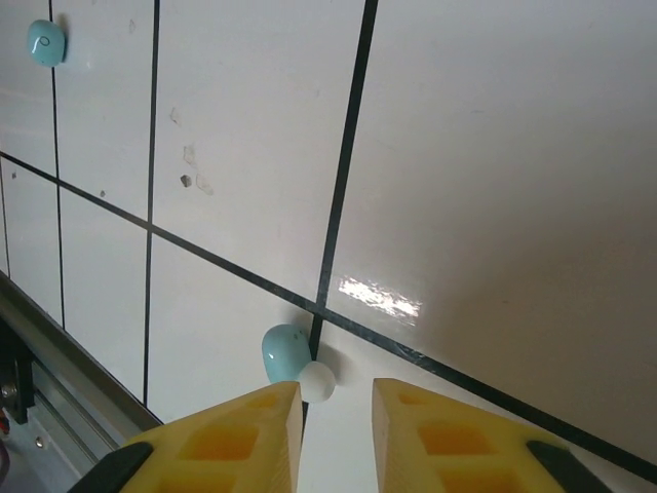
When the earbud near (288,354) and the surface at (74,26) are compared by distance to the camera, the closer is the earbud near (288,354).
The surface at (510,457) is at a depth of 5.8 cm.
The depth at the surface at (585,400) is 8.7 cm.
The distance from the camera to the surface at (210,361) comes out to 17.1 cm.
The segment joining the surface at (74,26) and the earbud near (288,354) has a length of 19.7 cm.
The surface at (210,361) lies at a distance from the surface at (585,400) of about 13.5 cm.
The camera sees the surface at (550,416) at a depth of 9.2 cm.
